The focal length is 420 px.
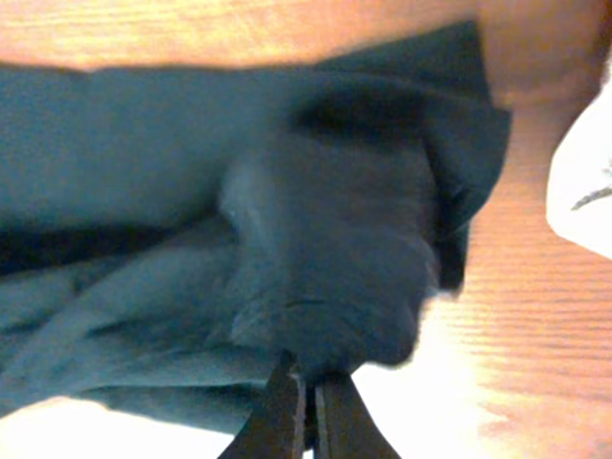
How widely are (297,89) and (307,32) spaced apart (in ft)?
0.122

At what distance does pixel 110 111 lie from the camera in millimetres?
287

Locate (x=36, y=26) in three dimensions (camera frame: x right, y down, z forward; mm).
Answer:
(-196, -148, 300)

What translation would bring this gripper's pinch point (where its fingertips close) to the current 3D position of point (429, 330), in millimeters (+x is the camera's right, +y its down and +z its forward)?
(74, 27, 156)

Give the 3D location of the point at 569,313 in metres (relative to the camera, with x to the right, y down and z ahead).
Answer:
(0.151, 0.048, 0.234)

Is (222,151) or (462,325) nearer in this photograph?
(462,325)

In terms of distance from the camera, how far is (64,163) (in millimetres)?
295

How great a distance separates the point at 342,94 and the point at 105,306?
197 mm

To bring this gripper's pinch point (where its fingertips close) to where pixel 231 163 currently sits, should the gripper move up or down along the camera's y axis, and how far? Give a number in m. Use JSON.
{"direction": "up", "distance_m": 0.076}

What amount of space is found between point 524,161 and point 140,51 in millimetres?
258

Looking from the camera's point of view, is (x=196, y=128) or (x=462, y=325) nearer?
(x=462, y=325)

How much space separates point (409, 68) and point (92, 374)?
0.274 metres

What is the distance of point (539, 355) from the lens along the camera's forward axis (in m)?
0.238

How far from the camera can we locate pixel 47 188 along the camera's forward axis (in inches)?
11.79

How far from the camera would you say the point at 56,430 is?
309 mm

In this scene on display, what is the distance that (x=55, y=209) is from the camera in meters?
0.300

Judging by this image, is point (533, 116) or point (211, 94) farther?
point (211, 94)

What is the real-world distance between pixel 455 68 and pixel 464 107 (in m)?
0.025

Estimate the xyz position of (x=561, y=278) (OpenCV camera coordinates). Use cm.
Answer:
(14.6, 2.8, 23.4)

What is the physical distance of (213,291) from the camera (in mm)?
256

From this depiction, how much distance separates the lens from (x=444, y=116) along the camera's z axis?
236mm

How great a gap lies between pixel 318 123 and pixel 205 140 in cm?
7.7

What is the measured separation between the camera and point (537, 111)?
0.764 feet

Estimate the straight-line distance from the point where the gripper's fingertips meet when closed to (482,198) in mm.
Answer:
182

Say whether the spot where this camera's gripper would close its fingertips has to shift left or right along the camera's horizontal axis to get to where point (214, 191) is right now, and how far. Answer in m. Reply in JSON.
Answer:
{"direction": "left", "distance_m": 0.060}
